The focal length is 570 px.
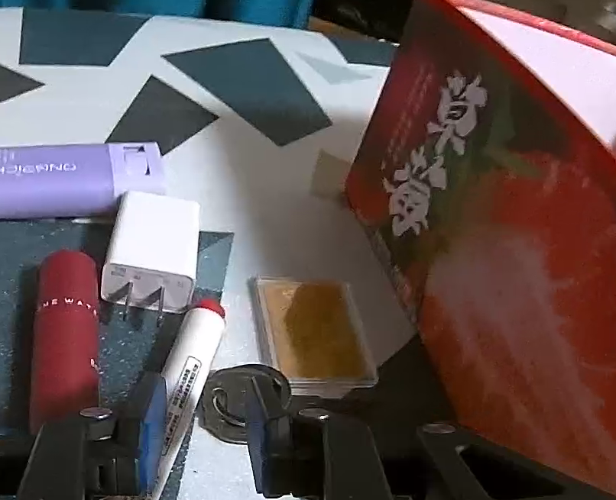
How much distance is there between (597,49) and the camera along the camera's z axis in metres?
0.30

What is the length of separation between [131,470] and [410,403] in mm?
157

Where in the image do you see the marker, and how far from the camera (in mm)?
[184, 387], 183 mm

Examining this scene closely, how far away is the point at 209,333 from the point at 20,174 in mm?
109

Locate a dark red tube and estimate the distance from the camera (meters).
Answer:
[64,337], 0.174 meters

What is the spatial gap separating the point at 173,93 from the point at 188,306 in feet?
0.57

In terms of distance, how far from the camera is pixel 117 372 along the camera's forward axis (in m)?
0.20

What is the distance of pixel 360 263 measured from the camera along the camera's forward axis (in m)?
0.28

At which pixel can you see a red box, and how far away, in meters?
(556, 272), 0.177 meters

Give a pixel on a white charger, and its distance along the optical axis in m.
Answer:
(150,253), 0.210 m

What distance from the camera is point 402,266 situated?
0.875 feet

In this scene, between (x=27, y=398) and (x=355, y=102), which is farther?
(x=355, y=102)

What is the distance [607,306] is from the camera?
0.514ft

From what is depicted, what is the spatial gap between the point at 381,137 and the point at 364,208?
3.9 cm

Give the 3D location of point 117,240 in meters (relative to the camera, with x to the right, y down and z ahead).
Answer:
(-0.072, -0.004, 0.210)

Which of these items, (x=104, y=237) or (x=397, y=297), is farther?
(x=397, y=297)

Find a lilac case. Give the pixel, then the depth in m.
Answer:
(68,180), 0.229 m

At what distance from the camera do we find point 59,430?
0.09 meters

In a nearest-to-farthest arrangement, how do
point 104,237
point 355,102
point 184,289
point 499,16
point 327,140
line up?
1. point 184,289
2. point 104,237
3. point 499,16
4. point 327,140
5. point 355,102

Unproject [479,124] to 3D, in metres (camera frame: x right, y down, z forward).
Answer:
(0.068, -0.048, 0.211)

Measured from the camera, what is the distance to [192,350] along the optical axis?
0.636ft

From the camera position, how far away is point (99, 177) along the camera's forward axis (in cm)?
23.5
